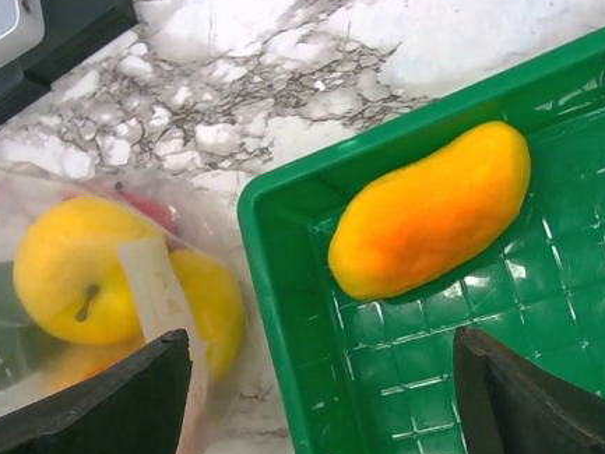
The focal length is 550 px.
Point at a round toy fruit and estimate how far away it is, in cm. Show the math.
Pixel: (71, 284)
Endpoints: (67, 339), (99, 197)
Apparent size = √((99 - 67)² + (339 - 197)²) = 146 px
Physical size ≈ 7.2 cm
Distance = focal length · physical size / apparent size = 550 · 7.2 / 146 = 27.1 cm
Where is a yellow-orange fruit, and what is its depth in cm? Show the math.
Pixel: (426, 217)
Endpoints: (330, 268), (529, 163)
Apparent size = √((529 - 330)² + (268 - 163)²) = 225 px
Physical size ≈ 11.3 cm
Distance = focal length · physical size / apparent size = 550 · 11.3 / 225 = 27.6 cm
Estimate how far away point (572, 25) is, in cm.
30.1
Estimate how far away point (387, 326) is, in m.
0.326
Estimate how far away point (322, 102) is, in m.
0.357
